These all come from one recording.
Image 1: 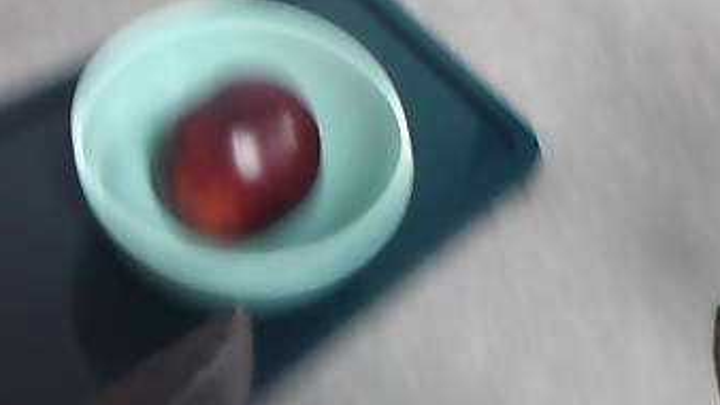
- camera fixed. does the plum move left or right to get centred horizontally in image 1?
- Right
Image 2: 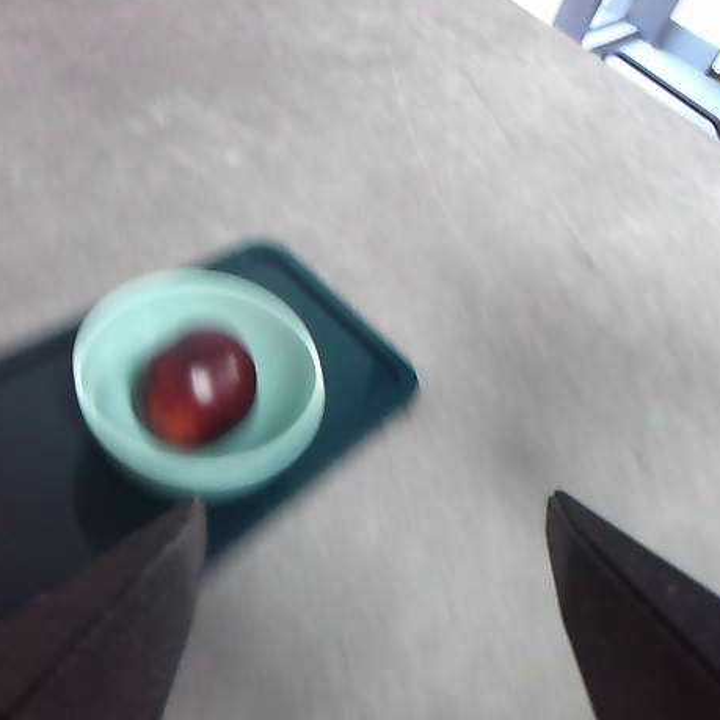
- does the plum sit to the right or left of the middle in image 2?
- Left
